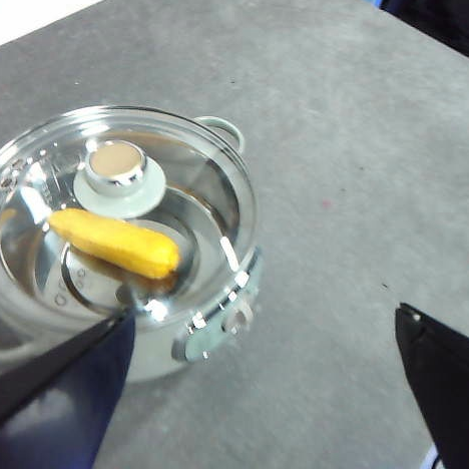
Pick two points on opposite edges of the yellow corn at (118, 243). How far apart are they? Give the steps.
Actual size: about 13.0 cm
Endpoints: (48, 220), (178, 263)
Apparent size = sqrt((178 - 48)^2 + (263 - 220)^2) = 137 px
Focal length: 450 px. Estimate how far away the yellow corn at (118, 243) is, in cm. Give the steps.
Distance from the camera = focal length * actual size / apparent size = 450 * 13.0 / 137 = 42.7 cm
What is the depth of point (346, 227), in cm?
58.4
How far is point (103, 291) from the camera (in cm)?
46.0
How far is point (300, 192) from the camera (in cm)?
60.7
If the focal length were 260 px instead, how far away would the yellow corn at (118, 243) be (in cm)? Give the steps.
Distance from the camera = focal length * actual size / apparent size = 260 * 13.0 / 137 = 24.7 cm
